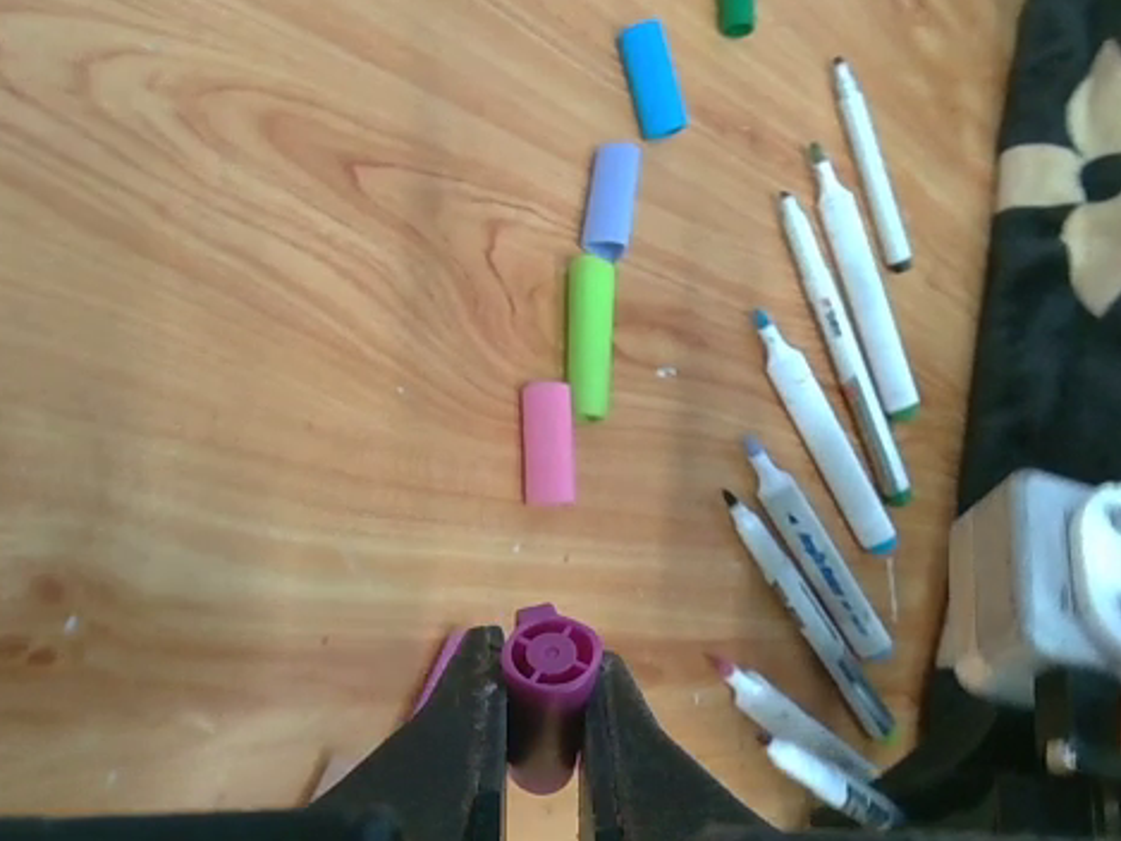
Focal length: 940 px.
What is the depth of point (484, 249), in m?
0.230
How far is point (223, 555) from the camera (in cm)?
18.1
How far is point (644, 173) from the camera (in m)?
0.274
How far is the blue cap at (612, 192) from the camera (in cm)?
26.2
